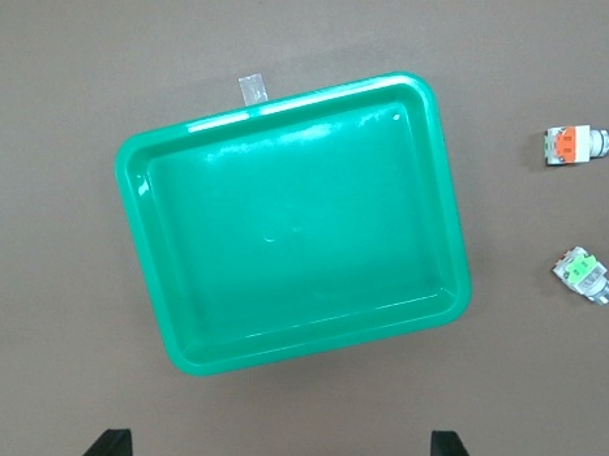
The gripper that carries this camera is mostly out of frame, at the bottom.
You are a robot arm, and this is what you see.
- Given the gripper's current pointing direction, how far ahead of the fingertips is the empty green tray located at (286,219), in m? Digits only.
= 0.387
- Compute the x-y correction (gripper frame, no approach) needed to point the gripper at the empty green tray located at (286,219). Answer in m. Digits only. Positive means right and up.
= [-0.022, 0.062]
